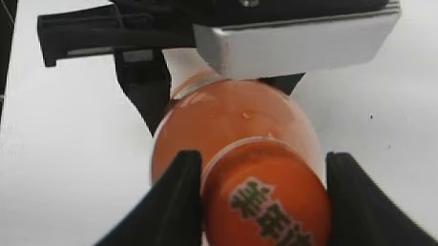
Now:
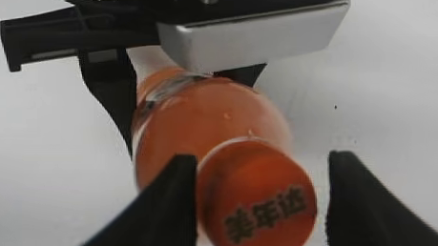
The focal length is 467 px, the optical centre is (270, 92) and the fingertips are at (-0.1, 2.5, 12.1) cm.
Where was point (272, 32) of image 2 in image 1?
[314, 40]
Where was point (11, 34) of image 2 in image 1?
[48, 29]
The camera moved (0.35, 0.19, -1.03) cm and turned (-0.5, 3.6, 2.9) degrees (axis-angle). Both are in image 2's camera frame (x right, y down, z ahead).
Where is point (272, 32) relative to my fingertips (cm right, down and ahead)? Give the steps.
Match in image 1: (314, 40)
Lens distortion: small
With the camera's turn undone = (314, 40) rotated by (0.5, -3.6, -2.9) degrees = (282, 35)
Shift in x = 282 - 272 = 10 px
Pixels from centre = 282 - 270 = 12 px
Depth = (focal length * move right - pixels from centre * move ahead) / shift = (467 * 0.35 - 12 * (-1.03)) / 10 = (163.45 - (-12.36)) / 10 = 175.81 / 10 = 17.6 cm
Right of the camera = (x - centre x) * depth / focal length = (272 - 270) * 17.6 / 467 = 0.1 cm
Down from the camera = (y - centre y) * depth / focal length = (32 - 92) * 17.6 / 467 = -2.3 cm
From the fingertips = (right, down, depth) - fingertips = (0.1, -2.3, 17.6) - (-0.1, 2.5, 12.1) = (0.2, -4.8, 5.5) cm
Between the fingers? no
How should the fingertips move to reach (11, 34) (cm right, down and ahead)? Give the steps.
Match in image 1: (48, 29)
Lens distortion: small
With the camera's turn undone = (48, 29) rotated by (0.5, -3.6, -2.9) degrees = (7, 35)
Shift in x = 7 - 11 = -4 px, too small to triangulate
Depth ≈ 21.3 cm
Right of the camera = (x - centre x) * depth / focal length = (11 - 270) * 21.3 / 467 = -11.8 cm
Down from the camera = (y - centre y) * depth / focal length = (34 - 92) * 21.3 / 467 = -2.6 cm
From the fingertips = (right, down, depth) - fingertips = (-11.8, -2.6, 21.3) - (-0.1, 2.5, 12.1) = (-11.7, -5.1, 9.2) cm
Between the fingers? no
